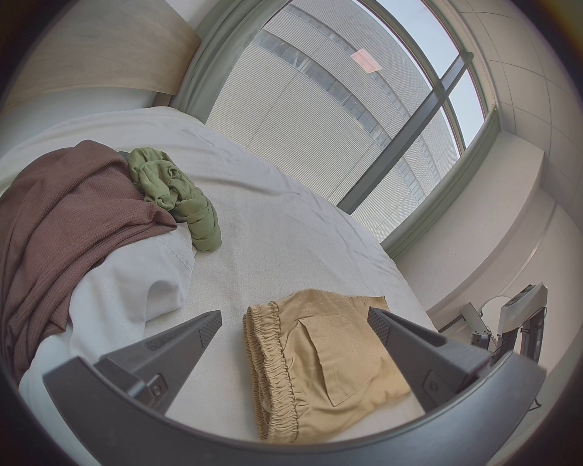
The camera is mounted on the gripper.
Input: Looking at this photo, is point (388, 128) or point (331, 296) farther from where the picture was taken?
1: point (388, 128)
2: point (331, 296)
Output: 1
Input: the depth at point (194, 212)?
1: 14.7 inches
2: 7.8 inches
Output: 2
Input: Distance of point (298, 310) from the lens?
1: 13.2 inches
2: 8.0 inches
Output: 2
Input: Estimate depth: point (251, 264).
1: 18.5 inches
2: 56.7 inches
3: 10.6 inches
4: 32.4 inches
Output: 3
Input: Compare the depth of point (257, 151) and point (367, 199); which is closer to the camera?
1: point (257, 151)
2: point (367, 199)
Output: 1
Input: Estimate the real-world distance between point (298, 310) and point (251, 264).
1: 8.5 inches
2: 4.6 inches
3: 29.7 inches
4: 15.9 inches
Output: 2
